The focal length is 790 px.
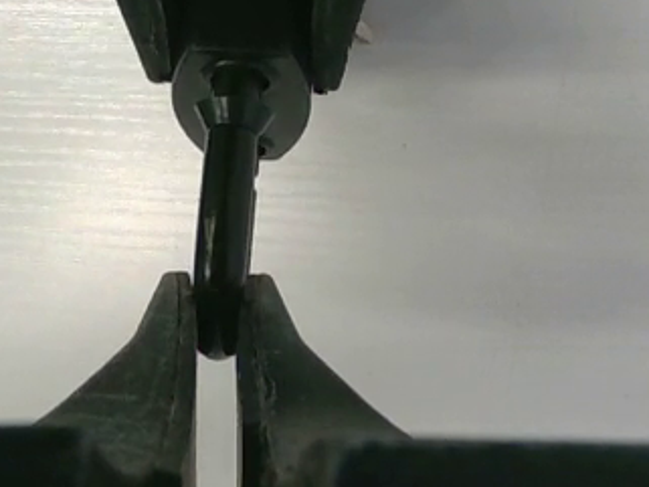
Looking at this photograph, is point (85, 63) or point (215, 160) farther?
point (85, 63)

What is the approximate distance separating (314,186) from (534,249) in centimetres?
6.3

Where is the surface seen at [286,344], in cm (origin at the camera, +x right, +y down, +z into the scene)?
(-0.5, 1.3, 10.5)

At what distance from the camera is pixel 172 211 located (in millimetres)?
215

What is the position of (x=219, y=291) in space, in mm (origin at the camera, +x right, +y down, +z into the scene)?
(-17, 8, 129)

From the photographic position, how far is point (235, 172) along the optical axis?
13.1cm

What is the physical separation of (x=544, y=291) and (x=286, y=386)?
0.506 feet

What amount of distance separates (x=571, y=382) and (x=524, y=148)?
0.076 meters

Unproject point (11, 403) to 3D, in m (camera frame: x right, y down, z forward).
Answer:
(-0.099, 0.051, 0.243)

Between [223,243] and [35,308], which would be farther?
[35,308]

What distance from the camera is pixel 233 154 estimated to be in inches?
5.16

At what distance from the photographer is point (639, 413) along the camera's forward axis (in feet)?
0.820

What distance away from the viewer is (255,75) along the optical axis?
0.429ft

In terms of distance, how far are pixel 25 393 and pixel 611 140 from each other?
18.4 cm

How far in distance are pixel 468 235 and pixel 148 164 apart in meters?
0.089

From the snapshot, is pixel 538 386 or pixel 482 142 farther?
pixel 538 386

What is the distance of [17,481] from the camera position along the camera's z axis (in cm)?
3.3

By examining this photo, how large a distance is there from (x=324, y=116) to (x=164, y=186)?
0.155ft

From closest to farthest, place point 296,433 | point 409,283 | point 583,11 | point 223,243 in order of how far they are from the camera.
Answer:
point 296,433 < point 223,243 < point 583,11 < point 409,283

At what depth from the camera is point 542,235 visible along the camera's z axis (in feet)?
0.729

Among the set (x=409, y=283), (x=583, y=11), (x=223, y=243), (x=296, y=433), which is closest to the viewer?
(x=296, y=433)

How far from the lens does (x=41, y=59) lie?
195 mm

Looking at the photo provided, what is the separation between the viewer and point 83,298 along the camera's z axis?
8.92 inches
